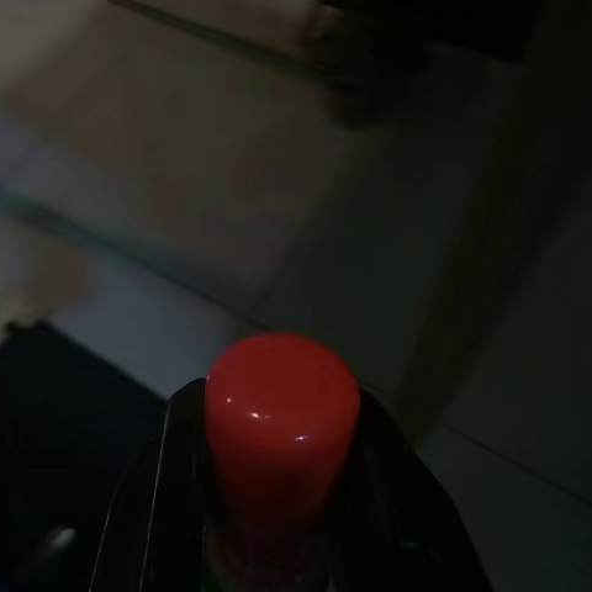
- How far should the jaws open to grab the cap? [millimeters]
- 21 mm
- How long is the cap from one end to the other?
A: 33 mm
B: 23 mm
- A
